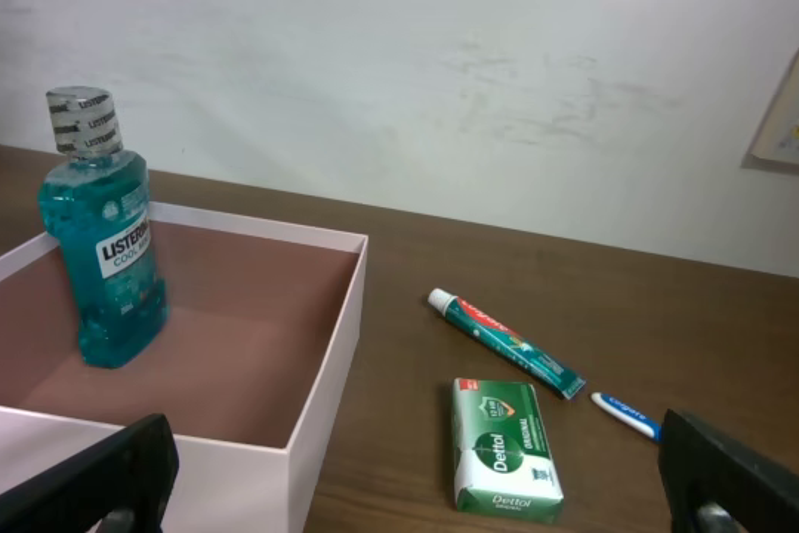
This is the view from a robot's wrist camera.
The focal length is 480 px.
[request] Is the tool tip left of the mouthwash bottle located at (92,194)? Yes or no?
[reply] No
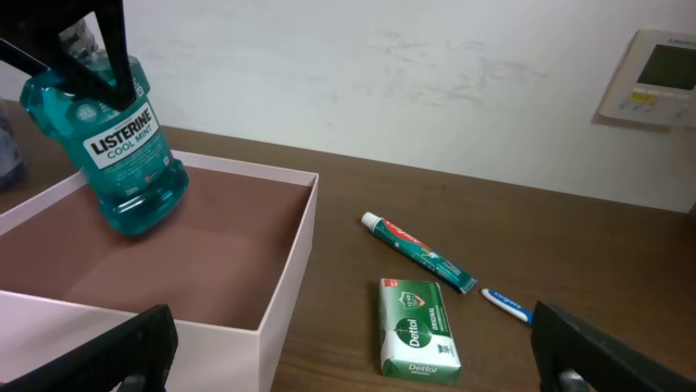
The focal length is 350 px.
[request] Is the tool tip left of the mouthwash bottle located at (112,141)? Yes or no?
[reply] No
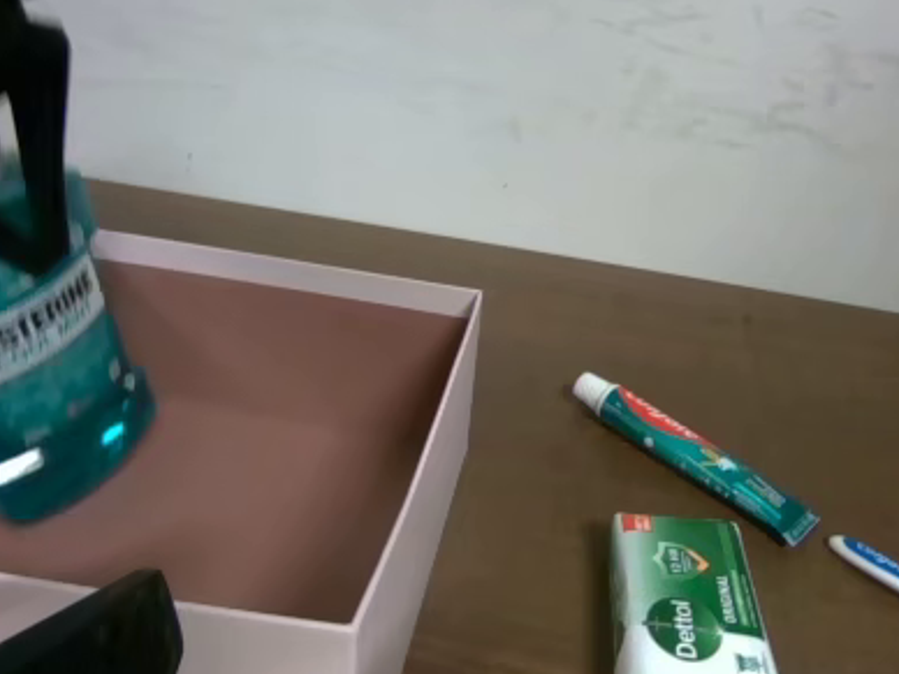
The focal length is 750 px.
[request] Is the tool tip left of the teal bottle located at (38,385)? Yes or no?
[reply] No
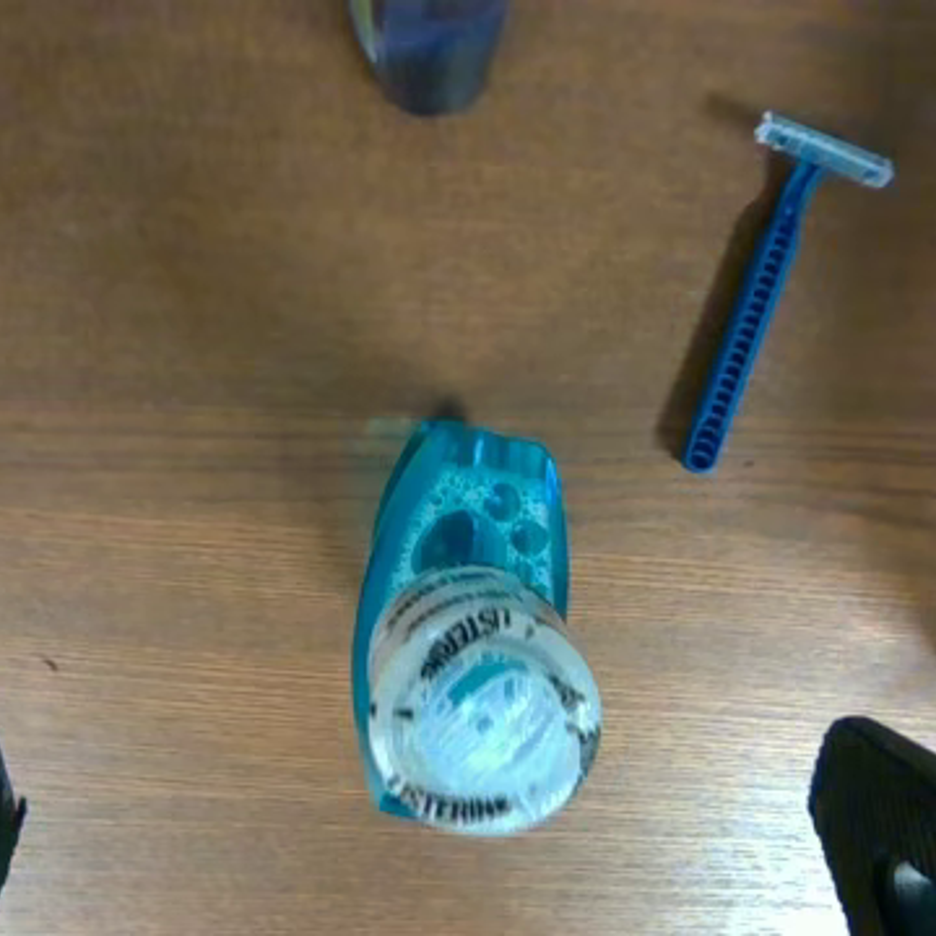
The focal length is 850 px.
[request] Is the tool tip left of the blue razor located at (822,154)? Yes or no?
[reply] Yes
